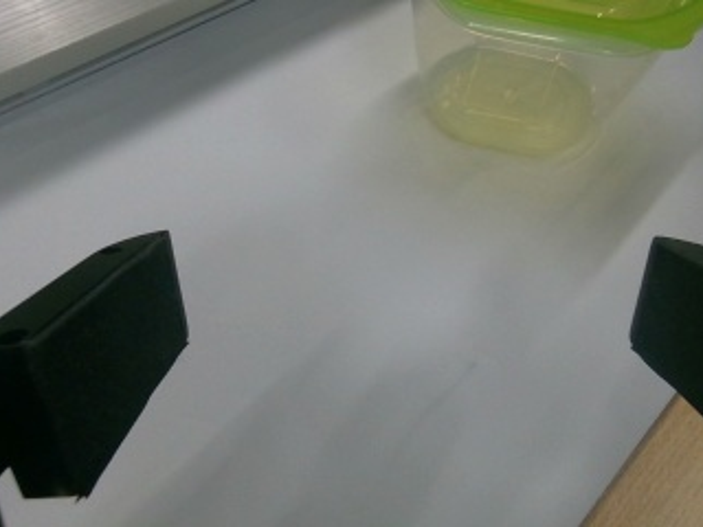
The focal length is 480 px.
[request] How far away from the viewer does the tub seen at 541,71 sit? A rough figure will do.
[reply] approx. 21 cm
[request] Give me the depth of the spot at pixel 480,293. A rough figure will do.
[reply] approx. 15 cm
[request] How far would I have to move to get from the spot at pixel 317,418 to the spot at pixel 297,66 in a straight line? A rough figure will do.
[reply] approx. 15 cm
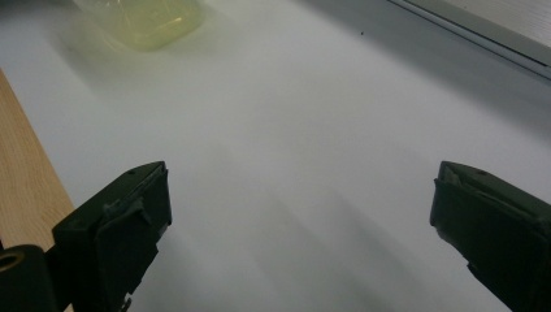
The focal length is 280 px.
[request] How far away from the viewer does the spot at pixel 48,61 sit? A rough figure will do.
[reply] approx. 20 cm
[request] Give me the depth of the spot at pixel 337,212. A rough figure will do.
[reply] approx. 14 cm
[request] How far would I have to move to get from the spot at pixel 311,211 to the tub seen at 146,20 in a straight line? A rough figure will do.
[reply] approx. 19 cm
